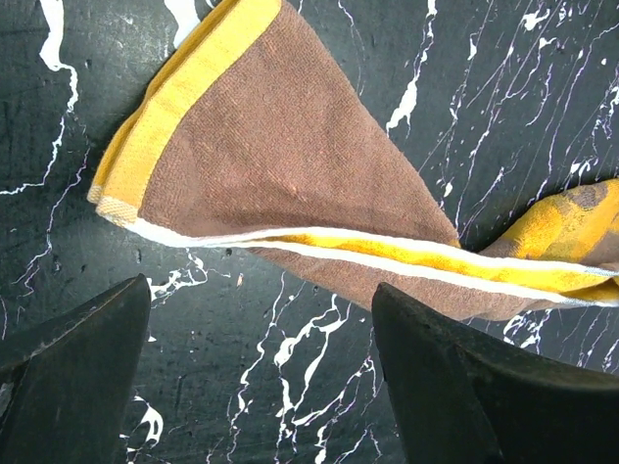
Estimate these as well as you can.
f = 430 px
- Is the gap between the fingertips and the towel at [252, 162] smaller than 6.1 inches? Answer yes or no.
= yes
